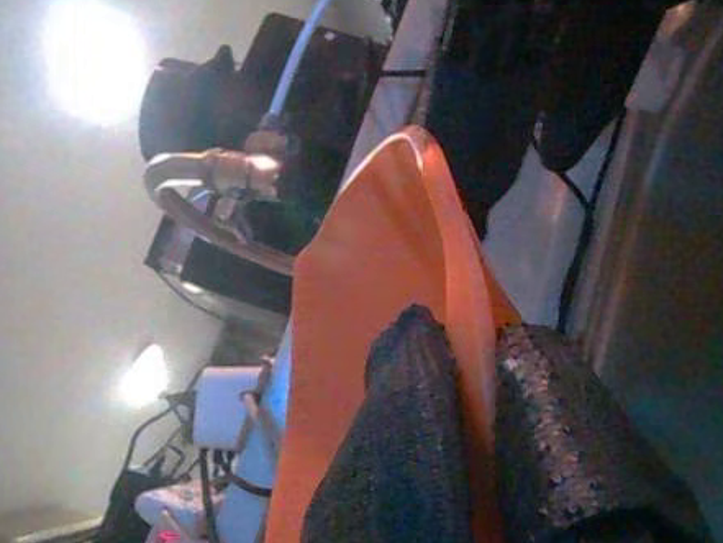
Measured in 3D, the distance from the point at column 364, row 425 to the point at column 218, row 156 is 30.8cm.
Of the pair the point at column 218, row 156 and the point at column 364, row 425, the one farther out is the point at column 218, row 156.
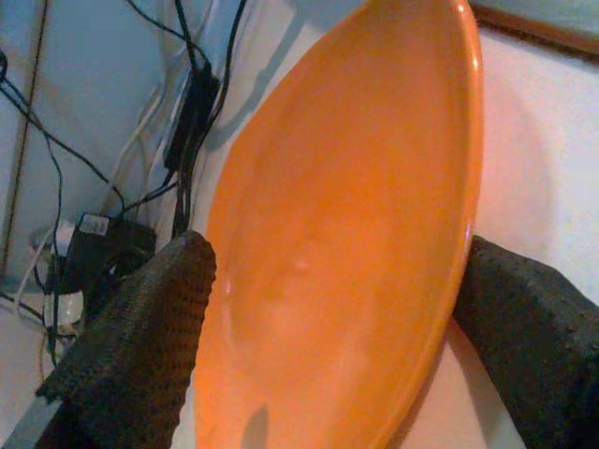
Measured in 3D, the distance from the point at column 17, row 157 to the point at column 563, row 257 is 61.5cm.
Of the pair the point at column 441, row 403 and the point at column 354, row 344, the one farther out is the point at column 354, row 344.
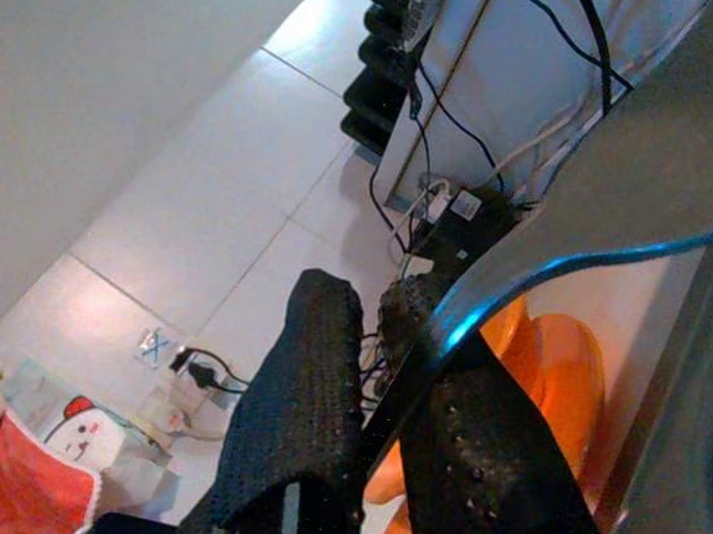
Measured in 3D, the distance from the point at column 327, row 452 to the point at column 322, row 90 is 104.4cm.
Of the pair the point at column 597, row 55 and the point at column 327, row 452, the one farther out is the point at column 597, row 55.
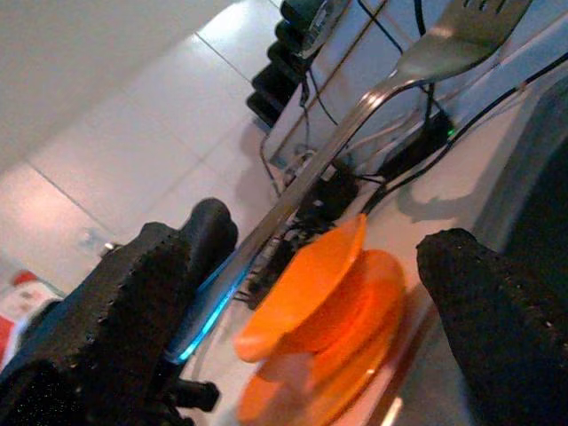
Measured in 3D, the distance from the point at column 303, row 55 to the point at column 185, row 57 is 55.9cm.
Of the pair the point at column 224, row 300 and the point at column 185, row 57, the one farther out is the point at column 185, row 57.
